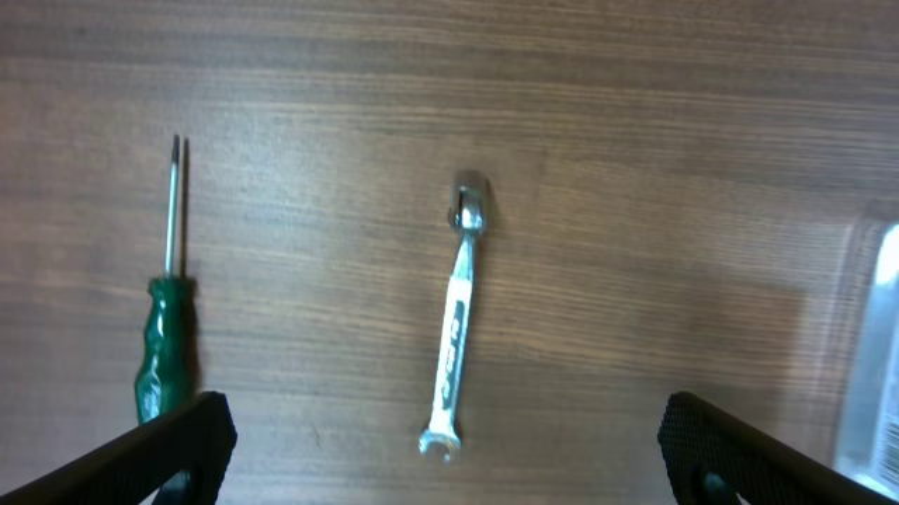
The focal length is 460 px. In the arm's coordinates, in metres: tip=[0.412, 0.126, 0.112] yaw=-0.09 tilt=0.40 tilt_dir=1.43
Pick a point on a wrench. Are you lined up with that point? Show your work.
Wrench: at (469, 188)
Going straight down, the gripper lands at: (442, 312)
Offset right in the image ≈ 0.010 m
Offset up in the image ≈ 0.055 m
Image right, in the arm's axes = (cos(yaw), sin(yaw)) = (cos(-0.09), sin(-0.09)) = (0.996, -0.090)
Image up, in the arm's axes = (-sin(yaw), cos(yaw)) = (0.090, 0.996)
Move = offset right · image right + offset up · image up = 0.010 · (0.996, -0.090) + 0.055 · (0.090, 0.996) = (0.015, 0.054) m
Target = tip + move = (0.412, 0.126) + (0.015, 0.054) = (0.427, 0.180) m
Distance to move = √(0.015² + 0.054²) = 0.056 m
Lined up (within 0.02 m)? 0.056 ≥ 0.02, so no
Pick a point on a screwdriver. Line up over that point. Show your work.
Screwdriver: at (163, 379)
Going straight down, the gripper lands at: (442, 312)
Offset right in the image ≈ -0.125 m
Offset up in the image ≈ -0.030 m
Image right, in the arm's axes = (cos(yaw), sin(yaw)) = (cos(-0.09), sin(-0.09)) = (0.996, -0.090)
Image up, in the arm's axes = (-sin(yaw), cos(yaw)) = (0.090, 0.996)
Move = offset right · image right + offset up · image up = -0.125 · (0.996, -0.090) + (-0.030) · (0.090, 0.996) = (-0.127, -0.019) m
Target = tip + move = (0.412, 0.126) + (-0.127, -0.019) = (0.285, 0.107) m
Distance to move = √((-0.127)² + (-0.019)²) = 0.128 m
Already lined up (within 0.02 m)? 0.128 ≥ 0.02, so no
